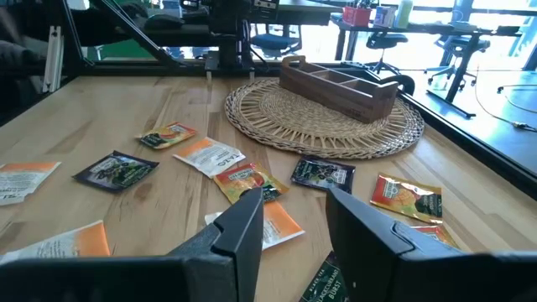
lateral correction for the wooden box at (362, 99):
Right.
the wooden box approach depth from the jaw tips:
38.2 centimetres.
